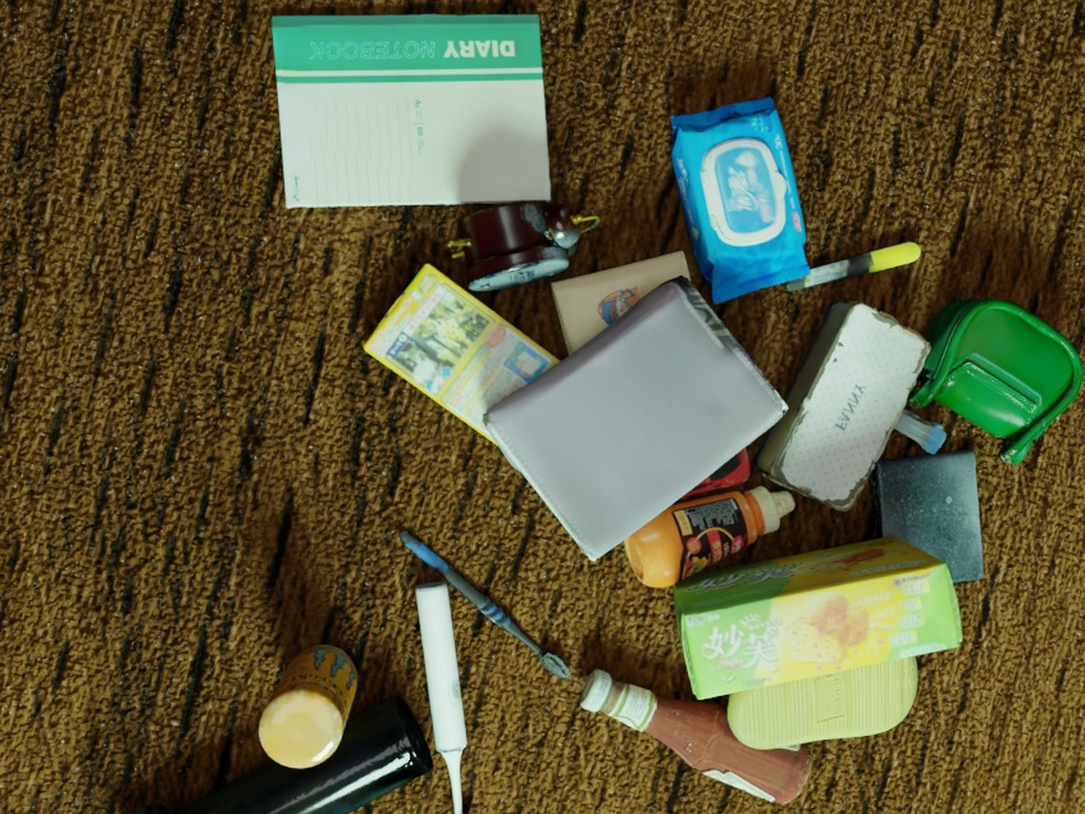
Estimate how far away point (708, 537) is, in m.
0.963
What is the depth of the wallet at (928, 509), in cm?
105.0
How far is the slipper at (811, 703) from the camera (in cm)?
101.0
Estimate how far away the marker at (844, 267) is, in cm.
101.9
